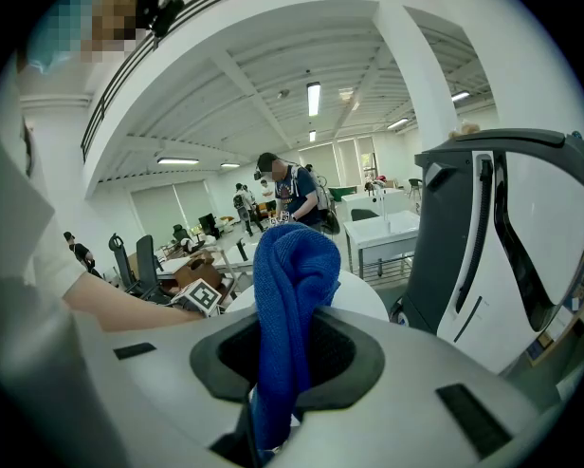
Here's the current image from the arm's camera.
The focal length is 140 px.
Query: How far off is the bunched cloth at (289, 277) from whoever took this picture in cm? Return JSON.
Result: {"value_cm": 9.3}
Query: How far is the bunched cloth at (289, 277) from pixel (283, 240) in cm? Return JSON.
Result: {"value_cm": 2.5}
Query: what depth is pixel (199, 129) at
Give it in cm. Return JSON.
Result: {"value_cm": 220.2}
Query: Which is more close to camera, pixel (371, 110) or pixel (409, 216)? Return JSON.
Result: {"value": "pixel (409, 216)"}
